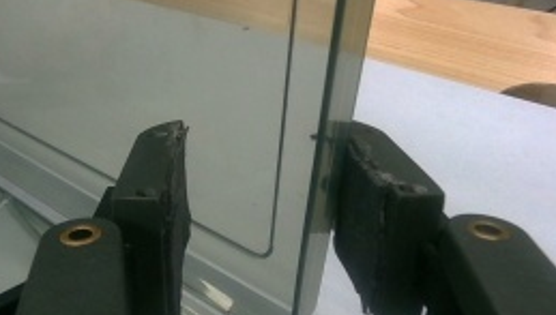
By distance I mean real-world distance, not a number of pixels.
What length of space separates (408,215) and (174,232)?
39mm

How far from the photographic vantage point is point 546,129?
0.641 feet

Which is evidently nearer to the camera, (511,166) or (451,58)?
(511,166)

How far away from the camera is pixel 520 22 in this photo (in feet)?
0.91

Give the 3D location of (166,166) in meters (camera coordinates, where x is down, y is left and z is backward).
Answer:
(0.002, 0.020, -0.084)

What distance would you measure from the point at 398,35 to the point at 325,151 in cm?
21.4

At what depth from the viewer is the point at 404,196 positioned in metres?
0.08

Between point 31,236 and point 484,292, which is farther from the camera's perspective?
point 31,236

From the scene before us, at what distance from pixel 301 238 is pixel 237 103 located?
0.03m

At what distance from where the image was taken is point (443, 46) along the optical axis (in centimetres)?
27.2

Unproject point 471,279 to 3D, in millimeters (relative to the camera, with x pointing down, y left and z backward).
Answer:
(17, -27, -68)

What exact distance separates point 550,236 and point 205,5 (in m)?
0.14

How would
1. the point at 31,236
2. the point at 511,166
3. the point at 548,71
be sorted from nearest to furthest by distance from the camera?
the point at 31,236 → the point at 511,166 → the point at 548,71

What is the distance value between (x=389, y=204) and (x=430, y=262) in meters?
0.01

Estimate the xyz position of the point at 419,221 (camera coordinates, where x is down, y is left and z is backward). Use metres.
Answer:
(0.011, -0.023, -0.079)

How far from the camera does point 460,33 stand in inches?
10.94

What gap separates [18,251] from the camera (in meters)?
0.15

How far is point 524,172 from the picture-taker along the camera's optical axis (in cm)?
18.2

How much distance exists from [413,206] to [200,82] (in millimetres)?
51

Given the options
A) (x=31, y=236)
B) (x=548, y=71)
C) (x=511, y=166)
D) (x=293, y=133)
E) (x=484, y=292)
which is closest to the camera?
(x=484, y=292)

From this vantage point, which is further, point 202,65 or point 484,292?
point 202,65

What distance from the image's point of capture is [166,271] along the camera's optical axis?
77 millimetres

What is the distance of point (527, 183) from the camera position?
17.9 centimetres
